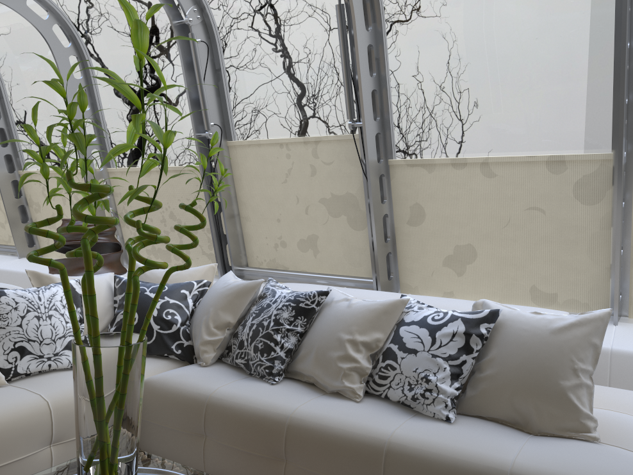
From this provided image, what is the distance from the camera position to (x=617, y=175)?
313cm

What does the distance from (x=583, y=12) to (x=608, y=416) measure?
223cm

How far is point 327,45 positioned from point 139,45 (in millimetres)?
2671

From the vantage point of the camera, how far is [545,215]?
11.9ft

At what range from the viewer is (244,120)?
4717 mm

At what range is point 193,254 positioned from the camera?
543 centimetres

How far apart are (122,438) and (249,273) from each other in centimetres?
345

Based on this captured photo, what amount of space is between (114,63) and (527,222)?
3.93 meters

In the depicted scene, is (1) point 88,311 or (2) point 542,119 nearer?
(1) point 88,311

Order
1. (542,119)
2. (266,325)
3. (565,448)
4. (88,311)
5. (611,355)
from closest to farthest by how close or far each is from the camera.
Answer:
(88,311) < (565,448) < (266,325) < (611,355) < (542,119)

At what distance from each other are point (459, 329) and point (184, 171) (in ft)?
11.1

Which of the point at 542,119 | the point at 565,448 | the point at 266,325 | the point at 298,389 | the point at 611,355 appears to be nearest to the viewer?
the point at 565,448

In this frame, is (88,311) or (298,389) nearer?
(88,311)

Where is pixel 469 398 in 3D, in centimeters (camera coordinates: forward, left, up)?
(242, -65, -68)

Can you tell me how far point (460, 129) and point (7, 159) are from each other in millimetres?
5249

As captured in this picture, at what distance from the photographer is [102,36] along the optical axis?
17.1 feet

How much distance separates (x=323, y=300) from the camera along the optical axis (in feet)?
9.61

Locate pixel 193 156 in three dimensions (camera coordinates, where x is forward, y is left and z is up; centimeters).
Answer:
(513, 111, 73)

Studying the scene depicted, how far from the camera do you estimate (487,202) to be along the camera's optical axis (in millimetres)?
3797

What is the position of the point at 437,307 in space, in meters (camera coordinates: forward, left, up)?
(3.05, -0.65, -0.38)

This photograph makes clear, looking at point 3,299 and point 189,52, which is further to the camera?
point 189,52

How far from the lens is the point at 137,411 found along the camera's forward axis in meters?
1.59

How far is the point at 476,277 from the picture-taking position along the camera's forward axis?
4003 mm
